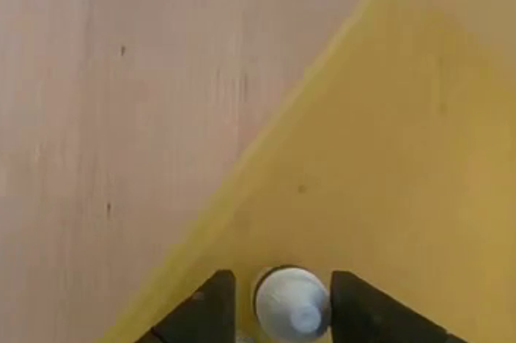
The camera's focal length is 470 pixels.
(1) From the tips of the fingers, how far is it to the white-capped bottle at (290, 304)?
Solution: Close to 0.006m.
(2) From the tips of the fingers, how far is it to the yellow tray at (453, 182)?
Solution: Close to 0.079m.
